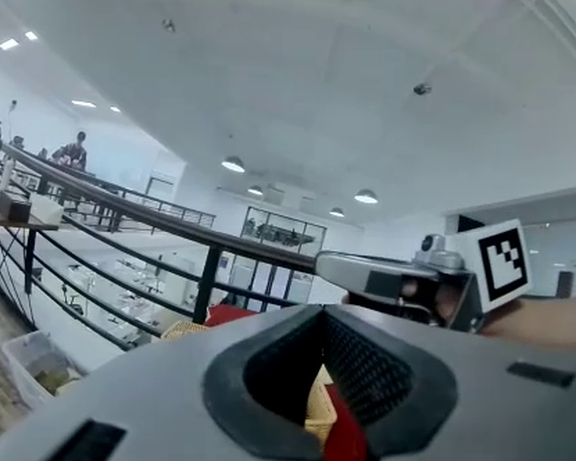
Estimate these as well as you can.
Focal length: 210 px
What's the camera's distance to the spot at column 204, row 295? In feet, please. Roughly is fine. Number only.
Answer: 3
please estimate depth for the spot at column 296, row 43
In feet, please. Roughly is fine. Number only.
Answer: 8
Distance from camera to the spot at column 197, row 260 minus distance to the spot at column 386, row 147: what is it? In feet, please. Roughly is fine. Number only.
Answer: 13
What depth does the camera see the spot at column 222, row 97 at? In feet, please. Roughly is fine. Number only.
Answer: 14
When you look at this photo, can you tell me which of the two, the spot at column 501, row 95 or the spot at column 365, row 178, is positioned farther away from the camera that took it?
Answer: spot at column 365, row 178
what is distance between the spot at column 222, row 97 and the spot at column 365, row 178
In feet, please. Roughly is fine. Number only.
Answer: 15
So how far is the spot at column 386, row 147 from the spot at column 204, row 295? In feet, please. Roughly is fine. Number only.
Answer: 15
